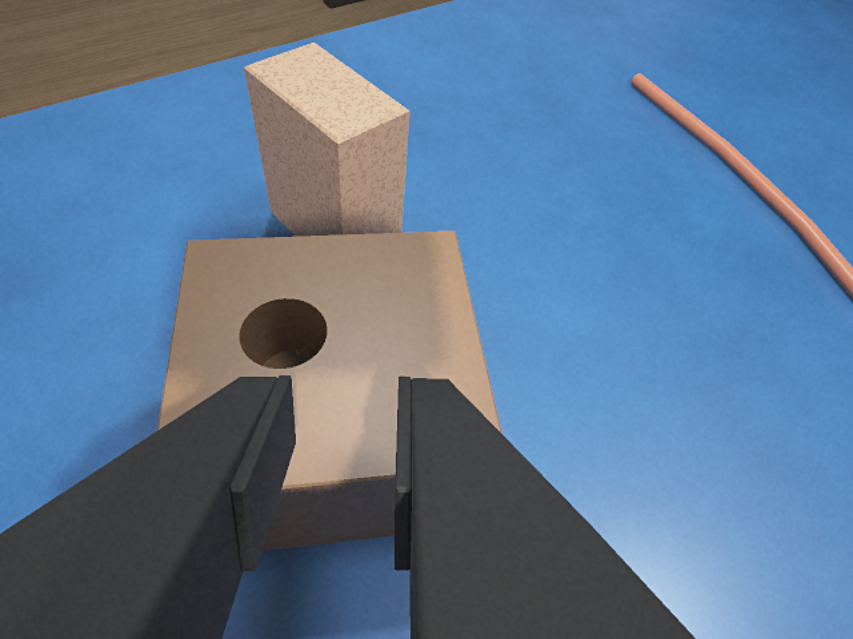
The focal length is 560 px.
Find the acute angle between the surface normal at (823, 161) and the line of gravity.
0 degrees
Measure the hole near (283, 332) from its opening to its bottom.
2.3 centimeters
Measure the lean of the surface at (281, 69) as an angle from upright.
90 degrees
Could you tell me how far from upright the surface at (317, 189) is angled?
0 degrees
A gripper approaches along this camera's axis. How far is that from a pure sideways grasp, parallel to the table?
53 degrees
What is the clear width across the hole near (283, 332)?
2.0 centimeters
